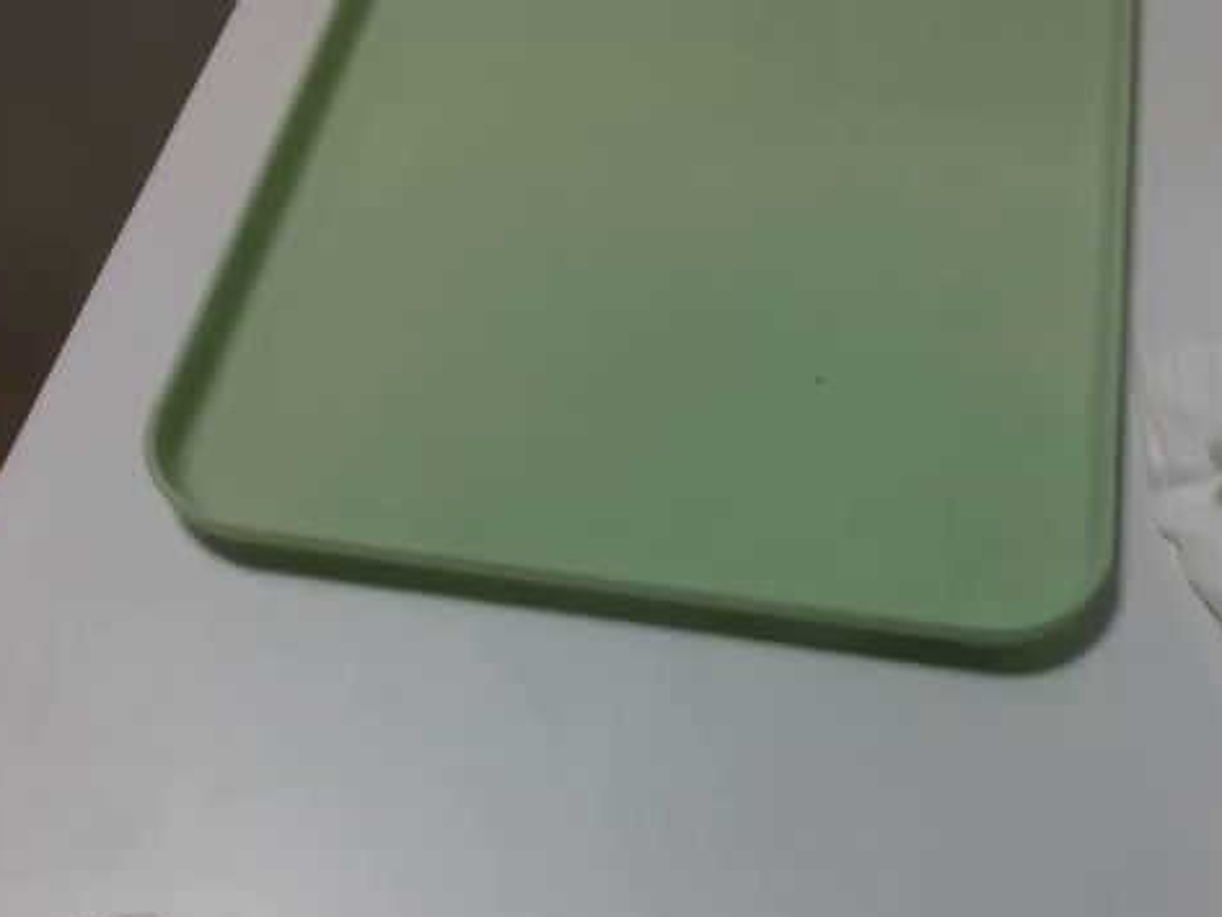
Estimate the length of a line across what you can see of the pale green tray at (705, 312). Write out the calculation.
Physical span ≈ 26.4 cm
Edge pixels: (208, 299), (1121, 334)
Span in pixels = √((1121 − 208)² + (334 − 299)²) = 914 px
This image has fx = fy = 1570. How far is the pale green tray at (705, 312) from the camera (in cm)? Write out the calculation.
Depth = focal length × physical span ÷ span in pixels = 1570 × 26.4 ÷ 914 = 45.3 cm
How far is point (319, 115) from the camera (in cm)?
50.7
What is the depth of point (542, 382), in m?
0.44
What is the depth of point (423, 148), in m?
0.49
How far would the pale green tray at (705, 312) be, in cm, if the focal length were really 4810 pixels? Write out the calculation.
Depth = focal length × physical span ÷ span in pixels = 4810 × 26.4 ÷ 914 = 138.9 cm
